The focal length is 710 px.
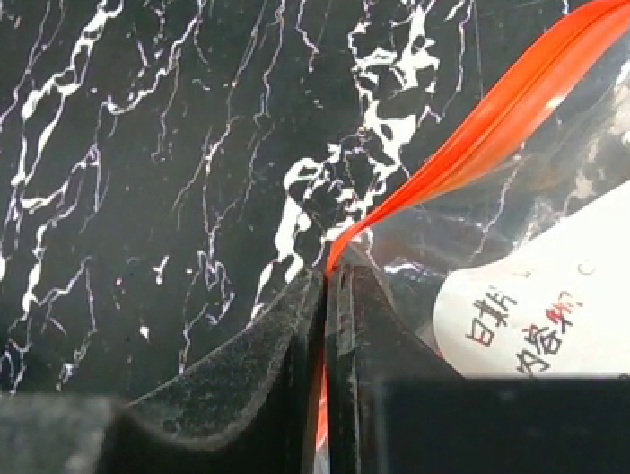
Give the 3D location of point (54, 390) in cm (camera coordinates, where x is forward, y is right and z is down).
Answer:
(42.2, -14.9, 8.8)

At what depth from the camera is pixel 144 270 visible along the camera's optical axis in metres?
0.394

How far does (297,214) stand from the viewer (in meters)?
0.345

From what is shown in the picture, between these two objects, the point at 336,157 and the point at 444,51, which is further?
the point at 336,157

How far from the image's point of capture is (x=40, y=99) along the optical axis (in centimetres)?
45.7

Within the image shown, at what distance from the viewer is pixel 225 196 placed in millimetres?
370

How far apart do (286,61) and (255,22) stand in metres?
0.032

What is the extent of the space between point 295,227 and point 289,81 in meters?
0.075

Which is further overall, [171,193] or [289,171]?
[171,193]

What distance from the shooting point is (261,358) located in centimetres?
9.7

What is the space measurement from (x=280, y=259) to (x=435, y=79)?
11.3 centimetres

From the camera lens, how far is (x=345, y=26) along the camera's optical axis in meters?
0.342

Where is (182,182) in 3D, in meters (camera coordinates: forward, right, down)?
(0.387, -0.071, -0.030)

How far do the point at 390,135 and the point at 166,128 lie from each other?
13.9 cm

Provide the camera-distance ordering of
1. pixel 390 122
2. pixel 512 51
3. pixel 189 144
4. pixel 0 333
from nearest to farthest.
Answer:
pixel 512 51, pixel 390 122, pixel 189 144, pixel 0 333

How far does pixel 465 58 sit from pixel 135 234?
0.674ft

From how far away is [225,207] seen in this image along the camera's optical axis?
0.369 metres

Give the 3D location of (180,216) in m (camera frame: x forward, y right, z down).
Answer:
(0.385, -0.072, -0.012)

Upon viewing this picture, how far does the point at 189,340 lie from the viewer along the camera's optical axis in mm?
372

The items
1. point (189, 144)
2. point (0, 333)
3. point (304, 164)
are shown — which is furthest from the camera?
point (0, 333)

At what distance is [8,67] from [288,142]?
237 mm

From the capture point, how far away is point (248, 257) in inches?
14.10

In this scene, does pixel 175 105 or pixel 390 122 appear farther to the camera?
pixel 175 105
